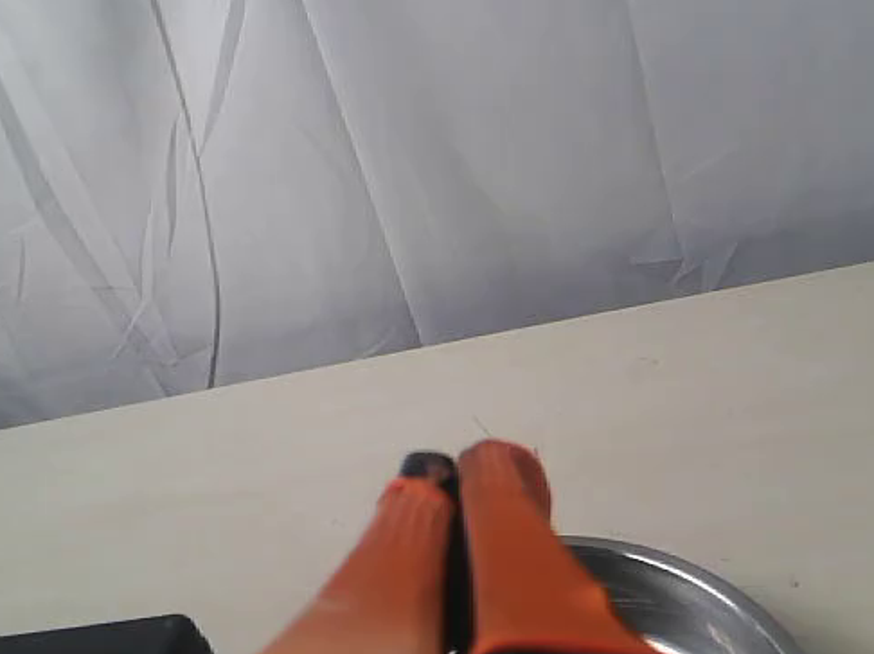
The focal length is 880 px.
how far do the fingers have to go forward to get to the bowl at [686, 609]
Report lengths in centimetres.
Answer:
Approximately 20.7 centimetres
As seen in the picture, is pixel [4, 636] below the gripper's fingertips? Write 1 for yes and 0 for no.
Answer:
1
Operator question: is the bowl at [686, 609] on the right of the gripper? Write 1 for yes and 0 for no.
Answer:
1
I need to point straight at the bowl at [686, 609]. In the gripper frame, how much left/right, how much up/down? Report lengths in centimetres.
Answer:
Right 9.9 centimetres and down 19.7 centimetres
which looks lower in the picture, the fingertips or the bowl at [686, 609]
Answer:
The bowl at [686, 609]
